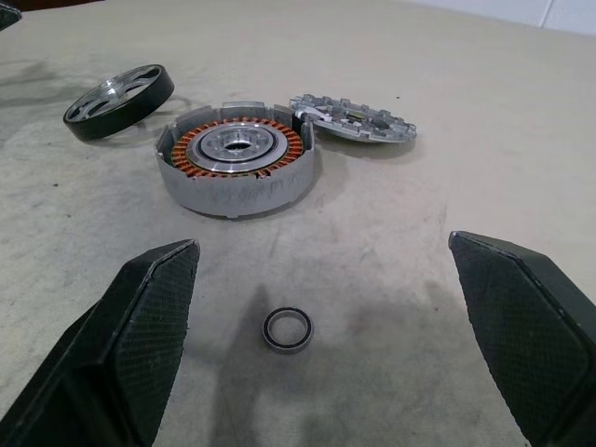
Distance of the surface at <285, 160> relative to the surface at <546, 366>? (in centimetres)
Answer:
16.1 centimetres
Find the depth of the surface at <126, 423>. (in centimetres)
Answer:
6.2 centimetres
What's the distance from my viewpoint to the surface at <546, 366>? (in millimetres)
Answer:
65 millimetres
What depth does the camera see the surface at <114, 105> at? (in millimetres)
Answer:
275 millimetres
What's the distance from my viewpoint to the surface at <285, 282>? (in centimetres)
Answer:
16.5 centimetres
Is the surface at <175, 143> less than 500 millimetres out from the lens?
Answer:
yes
